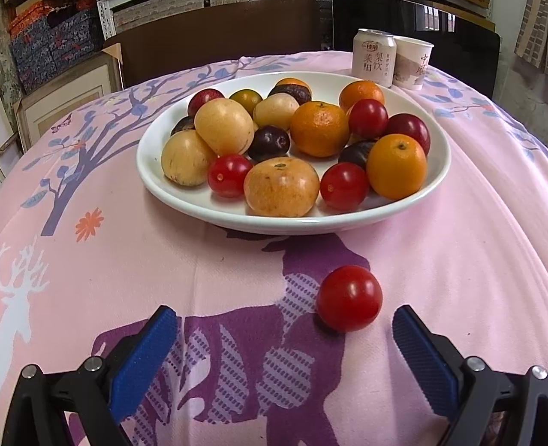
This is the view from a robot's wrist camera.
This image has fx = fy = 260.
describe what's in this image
A gripper's two blue-padded fingers are open near a small round red fruit on a pink patterned tablecloth, with a white dish of mixed fruit, a can and a cup behind it.

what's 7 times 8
7 times 8 is 56.

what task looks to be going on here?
picking up or placing small produce

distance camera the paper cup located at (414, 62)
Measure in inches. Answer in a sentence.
The photo places the paper cup located at (414, 62) at a depth of 12.1 in.

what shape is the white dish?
It's a shallow oval with a smooth curved rim.

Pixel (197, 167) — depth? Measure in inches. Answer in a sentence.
Along the camera's viewing axis, pixel (197, 167) is 6.6 in out.

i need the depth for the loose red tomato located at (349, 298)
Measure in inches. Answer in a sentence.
Judging by eye, the loose red tomato located at (349, 298) is 4.1 in from the camera.

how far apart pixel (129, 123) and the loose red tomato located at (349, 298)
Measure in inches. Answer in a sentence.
The direct distance between pixel (129, 123) and the loose red tomato located at (349, 298) works out to 13.5 in.

